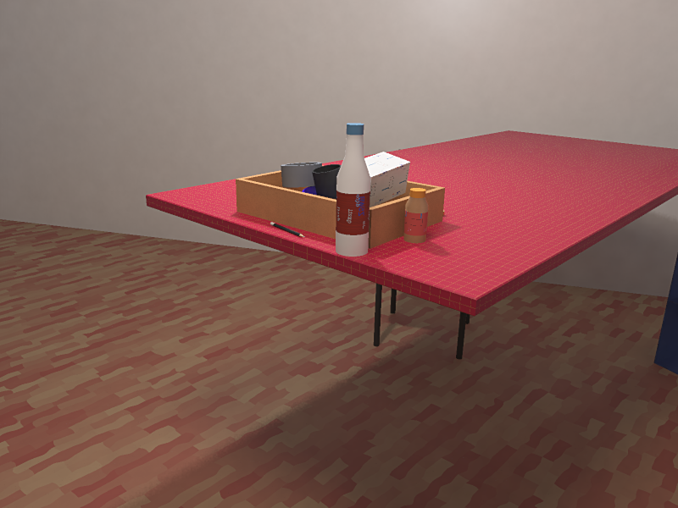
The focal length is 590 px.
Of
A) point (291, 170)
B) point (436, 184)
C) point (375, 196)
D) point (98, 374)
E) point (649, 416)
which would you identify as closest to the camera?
point (375, 196)

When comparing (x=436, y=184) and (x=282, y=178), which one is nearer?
(x=282, y=178)

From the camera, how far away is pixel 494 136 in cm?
261.9

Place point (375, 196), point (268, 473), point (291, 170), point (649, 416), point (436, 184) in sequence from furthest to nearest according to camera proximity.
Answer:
point (649, 416)
point (268, 473)
point (436, 184)
point (291, 170)
point (375, 196)

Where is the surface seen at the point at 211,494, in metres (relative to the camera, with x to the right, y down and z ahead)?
(-0.391, 0.737, 1.821)

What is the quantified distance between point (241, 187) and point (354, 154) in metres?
0.381

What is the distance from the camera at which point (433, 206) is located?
125.5cm

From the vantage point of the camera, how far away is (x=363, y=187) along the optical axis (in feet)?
3.381

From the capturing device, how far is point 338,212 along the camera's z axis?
1055 mm

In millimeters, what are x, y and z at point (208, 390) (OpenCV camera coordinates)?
(-519, 546, 2367)

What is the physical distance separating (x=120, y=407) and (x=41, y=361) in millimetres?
565

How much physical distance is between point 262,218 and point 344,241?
29.5 cm

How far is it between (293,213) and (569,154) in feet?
4.548

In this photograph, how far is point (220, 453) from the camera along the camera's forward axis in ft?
6.574

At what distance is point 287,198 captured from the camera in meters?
1.224

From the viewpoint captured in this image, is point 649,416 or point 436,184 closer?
point 436,184

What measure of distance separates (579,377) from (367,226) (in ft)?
6.045

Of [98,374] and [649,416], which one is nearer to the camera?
[649,416]

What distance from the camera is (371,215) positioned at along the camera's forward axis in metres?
1.091

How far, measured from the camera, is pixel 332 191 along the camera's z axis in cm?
127.5

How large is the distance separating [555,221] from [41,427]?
1872mm

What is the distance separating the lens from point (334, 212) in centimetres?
114.9

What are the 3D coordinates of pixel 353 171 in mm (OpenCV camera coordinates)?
(26, -142, 1022)
